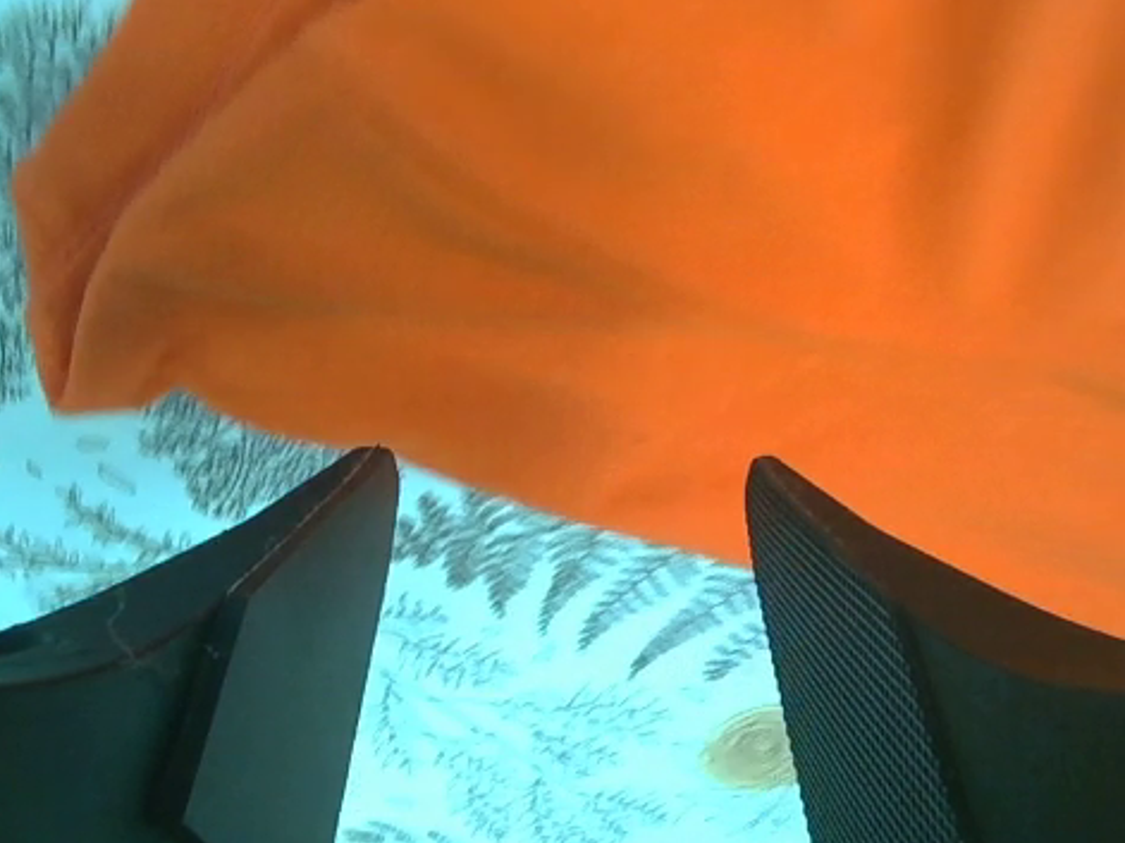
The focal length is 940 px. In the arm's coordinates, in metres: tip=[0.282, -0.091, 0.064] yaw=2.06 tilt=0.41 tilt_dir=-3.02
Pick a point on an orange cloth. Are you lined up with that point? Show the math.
Orange cloth: at (586, 144)
Spot straight below the gripper: (534, 358)
Offset right in the image: about 0.010 m
Offset up in the image: about 0.044 m
Image right, in the arm's axes = (cos(yaw), sin(yaw)) = (cos(2.06), sin(2.06)) = (-0.470, 0.883)
Image up, in the arm's axes = (-sin(yaw), cos(yaw)) = (-0.883, -0.470)
Move = offset right * image right + offset up * image up = 0.010 * (-0.470, 0.883) + 0.044 * (-0.883, -0.470) = (-0.044, -0.012) m
Target = tip + move = (0.282, -0.091) + (-0.044, -0.012) = (0.238, -0.103) m
Length of the move = sqrt((-0.044)^2 + (-0.012)^2) = 0.046 m
Lined up (within 0.02 m)? 0.046 >= 0.02, so no
